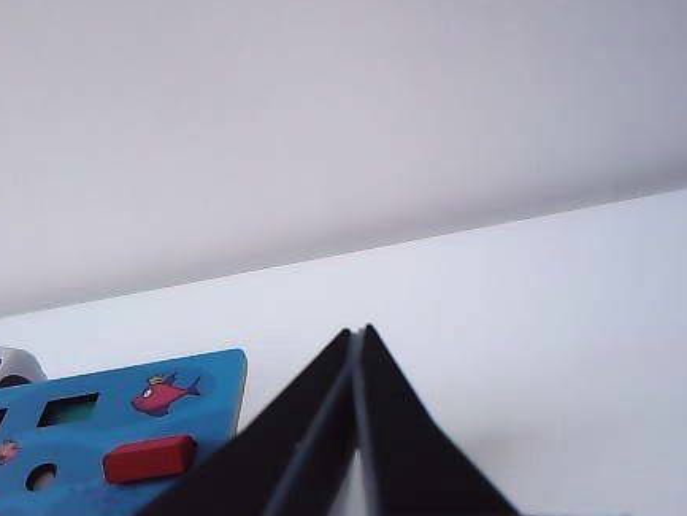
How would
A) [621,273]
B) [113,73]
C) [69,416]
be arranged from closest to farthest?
[69,416], [621,273], [113,73]

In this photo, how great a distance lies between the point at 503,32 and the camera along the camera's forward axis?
54.5 centimetres

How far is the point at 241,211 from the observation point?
24.72 inches

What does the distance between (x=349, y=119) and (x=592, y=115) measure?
199mm

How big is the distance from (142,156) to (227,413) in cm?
34.8

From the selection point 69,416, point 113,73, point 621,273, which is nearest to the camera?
point 69,416

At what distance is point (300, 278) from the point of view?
57.6 centimetres

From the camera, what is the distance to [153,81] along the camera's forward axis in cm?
58.1

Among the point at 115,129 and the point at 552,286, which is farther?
the point at 115,129

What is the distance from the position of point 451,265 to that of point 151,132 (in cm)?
27.0

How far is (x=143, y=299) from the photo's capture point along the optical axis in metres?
0.629

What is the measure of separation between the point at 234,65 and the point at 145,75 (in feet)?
0.232

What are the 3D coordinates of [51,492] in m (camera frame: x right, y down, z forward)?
(-0.120, 0.097, 0.317)

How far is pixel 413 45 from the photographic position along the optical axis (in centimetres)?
55.4

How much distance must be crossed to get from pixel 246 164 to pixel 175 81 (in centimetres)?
8.6

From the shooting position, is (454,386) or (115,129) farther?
(115,129)

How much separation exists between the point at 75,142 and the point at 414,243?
291 millimetres

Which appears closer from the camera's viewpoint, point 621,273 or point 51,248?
point 621,273

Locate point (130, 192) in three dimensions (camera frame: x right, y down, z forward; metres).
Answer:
(-0.179, -0.056, 0.627)

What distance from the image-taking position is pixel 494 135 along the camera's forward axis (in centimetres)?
58.5

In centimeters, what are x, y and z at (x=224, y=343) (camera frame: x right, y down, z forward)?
(-8.2, 5.9, 51.5)

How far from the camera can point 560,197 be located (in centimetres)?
60.6

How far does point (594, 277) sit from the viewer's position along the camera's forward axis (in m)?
0.466
